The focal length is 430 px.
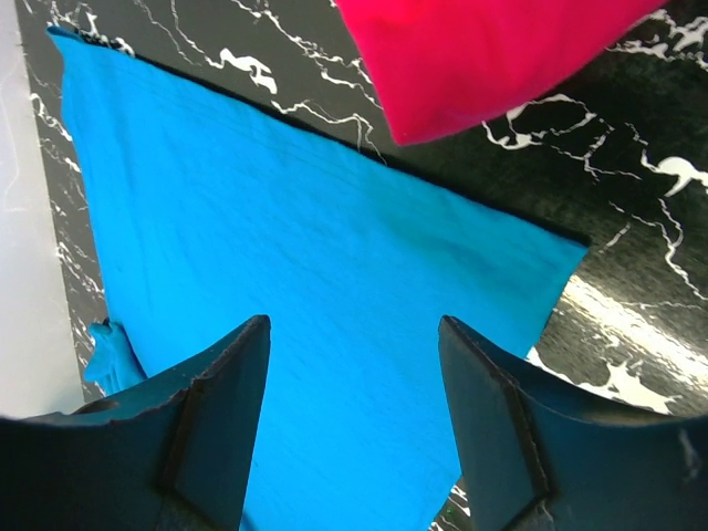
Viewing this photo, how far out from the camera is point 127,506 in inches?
2.45

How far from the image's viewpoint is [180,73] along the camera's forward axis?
30.2cm

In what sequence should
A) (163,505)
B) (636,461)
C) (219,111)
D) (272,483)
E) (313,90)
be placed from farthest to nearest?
1. (272,483)
2. (219,111)
3. (313,90)
4. (163,505)
5. (636,461)

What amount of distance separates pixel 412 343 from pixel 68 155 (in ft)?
1.485

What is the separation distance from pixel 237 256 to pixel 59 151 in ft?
1.041

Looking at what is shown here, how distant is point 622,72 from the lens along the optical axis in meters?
0.150

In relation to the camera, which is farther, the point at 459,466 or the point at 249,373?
the point at 459,466

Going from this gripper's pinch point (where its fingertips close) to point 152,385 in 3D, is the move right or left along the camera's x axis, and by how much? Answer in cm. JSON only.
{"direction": "left", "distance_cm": 4.0}

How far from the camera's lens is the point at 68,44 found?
381 mm

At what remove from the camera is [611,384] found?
0.192m

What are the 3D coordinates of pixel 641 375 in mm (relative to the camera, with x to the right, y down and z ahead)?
(120, 45, 182)

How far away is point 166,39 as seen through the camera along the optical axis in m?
0.298

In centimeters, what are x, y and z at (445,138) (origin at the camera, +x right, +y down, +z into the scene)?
(4.0, -6.1, 19.9)

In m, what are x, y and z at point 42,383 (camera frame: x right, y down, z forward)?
(-0.547, 0.196, 0.742)

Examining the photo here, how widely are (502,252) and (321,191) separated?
0.365 ft

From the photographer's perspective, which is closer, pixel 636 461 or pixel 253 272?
pixel 636 461

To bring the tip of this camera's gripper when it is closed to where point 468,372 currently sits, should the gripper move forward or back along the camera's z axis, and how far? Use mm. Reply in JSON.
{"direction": "back", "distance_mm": 38}

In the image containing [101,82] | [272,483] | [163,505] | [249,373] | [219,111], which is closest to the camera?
[163,505]

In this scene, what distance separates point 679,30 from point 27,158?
632mm

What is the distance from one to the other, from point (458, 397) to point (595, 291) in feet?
0.317

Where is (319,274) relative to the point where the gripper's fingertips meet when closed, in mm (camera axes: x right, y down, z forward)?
(-24, -16, 135)

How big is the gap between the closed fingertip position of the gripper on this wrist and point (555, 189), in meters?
0.102

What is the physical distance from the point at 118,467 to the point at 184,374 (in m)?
0.039

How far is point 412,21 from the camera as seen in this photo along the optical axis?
0.142 m

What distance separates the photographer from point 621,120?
155 mm

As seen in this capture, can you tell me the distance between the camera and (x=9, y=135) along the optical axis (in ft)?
1.606

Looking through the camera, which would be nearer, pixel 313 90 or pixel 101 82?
pixel 313 90
